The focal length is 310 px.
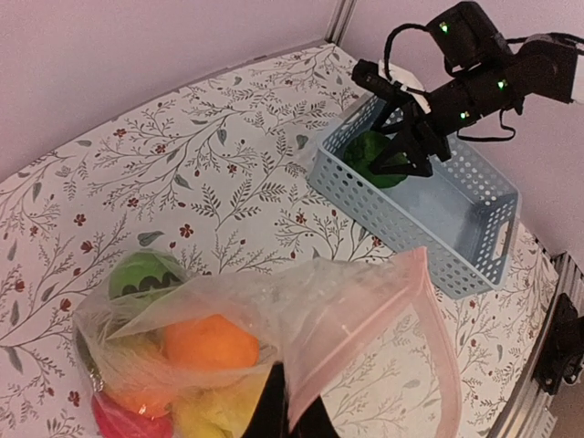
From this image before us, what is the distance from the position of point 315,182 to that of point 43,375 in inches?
16.16

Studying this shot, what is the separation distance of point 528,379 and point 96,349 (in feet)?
1.90

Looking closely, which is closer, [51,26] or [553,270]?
[51,26]

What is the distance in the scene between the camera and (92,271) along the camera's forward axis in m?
0.31

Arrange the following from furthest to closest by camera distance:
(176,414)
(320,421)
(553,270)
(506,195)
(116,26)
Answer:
(553,270)
(506,195)
(116,26)
(176,414)
(320,421)

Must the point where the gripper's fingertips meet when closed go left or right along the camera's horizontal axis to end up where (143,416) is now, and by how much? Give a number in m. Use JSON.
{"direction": "left", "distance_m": 0.123}

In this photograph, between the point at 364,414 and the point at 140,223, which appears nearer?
the point at 364,414

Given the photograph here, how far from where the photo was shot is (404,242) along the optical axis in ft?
1.21

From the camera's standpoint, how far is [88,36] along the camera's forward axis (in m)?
0.30

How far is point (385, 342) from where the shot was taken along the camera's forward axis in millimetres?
338

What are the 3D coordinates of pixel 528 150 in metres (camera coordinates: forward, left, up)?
(0.468, -0.461, 0.125)

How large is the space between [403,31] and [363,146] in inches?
13.90

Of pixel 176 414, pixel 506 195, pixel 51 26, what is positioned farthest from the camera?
pixel 506 195

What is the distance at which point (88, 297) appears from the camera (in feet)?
0.94

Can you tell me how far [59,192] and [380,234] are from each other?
432 mm

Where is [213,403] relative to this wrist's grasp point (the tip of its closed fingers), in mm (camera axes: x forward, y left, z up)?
(119, 61, -99)

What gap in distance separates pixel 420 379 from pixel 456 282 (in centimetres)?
13.0

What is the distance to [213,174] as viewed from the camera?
0.40 m

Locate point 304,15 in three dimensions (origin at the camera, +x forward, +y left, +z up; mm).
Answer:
(550, -31, 411)

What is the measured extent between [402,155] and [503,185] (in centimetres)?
21.9

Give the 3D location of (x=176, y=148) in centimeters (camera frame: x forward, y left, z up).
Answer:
(40.7, 15.6, 9.3)

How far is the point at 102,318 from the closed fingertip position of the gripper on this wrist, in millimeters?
250

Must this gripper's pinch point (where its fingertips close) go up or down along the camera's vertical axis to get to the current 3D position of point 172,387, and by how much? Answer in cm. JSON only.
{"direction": "down", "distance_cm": 8.8}

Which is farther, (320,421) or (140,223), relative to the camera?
(140,223)

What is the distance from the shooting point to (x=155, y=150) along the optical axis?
400 mm

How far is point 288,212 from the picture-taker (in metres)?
0.40

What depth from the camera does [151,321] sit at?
24.9cm
